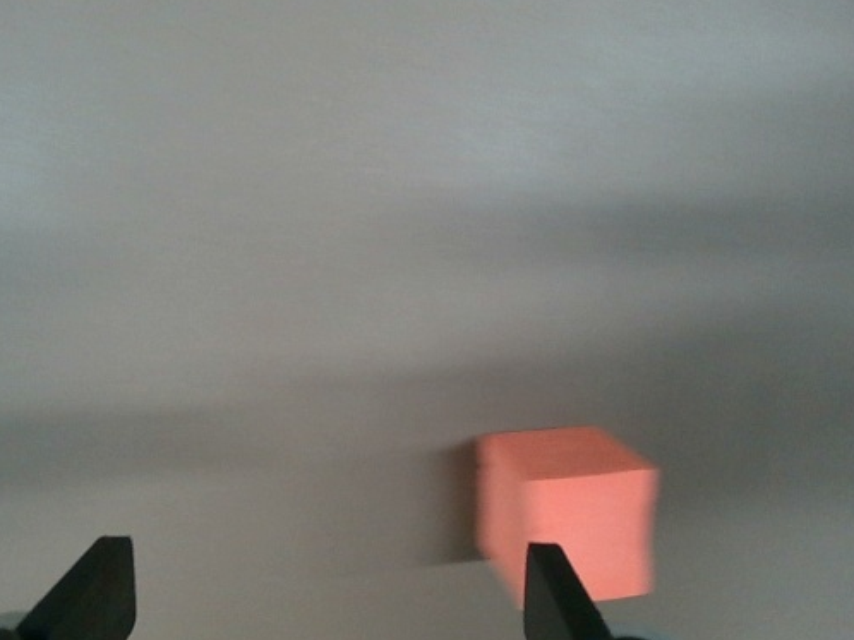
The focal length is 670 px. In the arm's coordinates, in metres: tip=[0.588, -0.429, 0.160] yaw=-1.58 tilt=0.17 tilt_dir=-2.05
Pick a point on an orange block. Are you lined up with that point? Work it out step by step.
Orange block: pixel (570, 488)
Spot straight below the gripper: (300, 406)
Error right in the picture: about 0.110 m
Error up in the picture: about -0.028 m
Picture right, in the arm's axes = (cos(yaw), sin(yaw)) = (cos(-1.58), sin(-1.58)) = (-0.009, -1.000)
Picture up, in the arm's axes = (-sin(yaw), cos(yaw)) = (1.000, -0.009)
Move = error right * picture right + error up * picture up = 0.110 * (-0.009, -1.000) + (-0.028) * (1.000, -0.009) = (-0.029, -0.110) m
Goal = tip + move = (0.588, -0.429) + (-0.029, -0.110) = (0.559, -0.539) m
Length of the move = sqrt((-0.029)^2 + (-0.110)^2) = 0.114 m
Lined up (within 0.02 m)? 0.114 >= 0.02, so no
